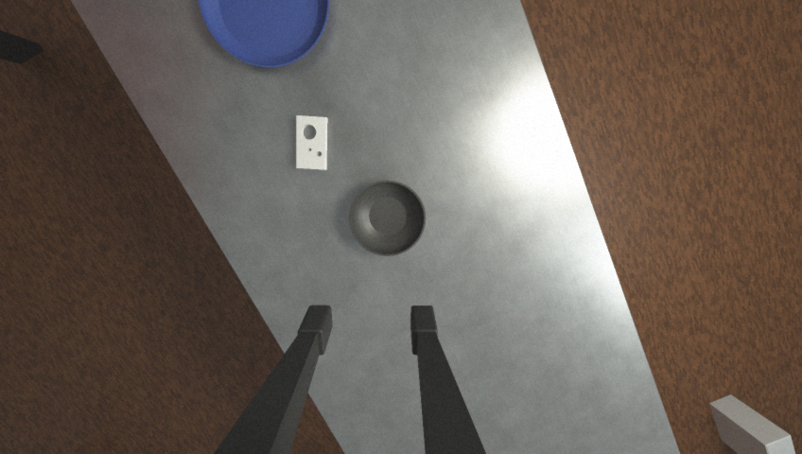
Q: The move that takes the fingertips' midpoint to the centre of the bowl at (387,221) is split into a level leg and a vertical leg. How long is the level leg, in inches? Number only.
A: 0.6
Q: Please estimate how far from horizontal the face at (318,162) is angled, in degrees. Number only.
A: 0
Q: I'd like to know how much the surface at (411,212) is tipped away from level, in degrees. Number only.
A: 32
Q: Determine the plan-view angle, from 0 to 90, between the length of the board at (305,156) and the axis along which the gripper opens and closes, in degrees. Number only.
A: 87
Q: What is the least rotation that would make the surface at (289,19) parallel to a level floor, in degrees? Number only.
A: 0
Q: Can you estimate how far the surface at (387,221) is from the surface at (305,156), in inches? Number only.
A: 6.2
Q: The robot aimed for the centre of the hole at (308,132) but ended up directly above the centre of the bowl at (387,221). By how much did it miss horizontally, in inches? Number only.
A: 6.7
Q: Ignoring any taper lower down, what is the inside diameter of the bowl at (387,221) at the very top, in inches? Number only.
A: 4.2
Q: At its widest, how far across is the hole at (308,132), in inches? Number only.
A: 0.8
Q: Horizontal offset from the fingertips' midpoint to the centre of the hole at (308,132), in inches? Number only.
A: 6.2
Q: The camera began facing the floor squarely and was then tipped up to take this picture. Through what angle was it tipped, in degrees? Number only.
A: 11
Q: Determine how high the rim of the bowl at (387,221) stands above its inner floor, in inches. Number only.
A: 1.1
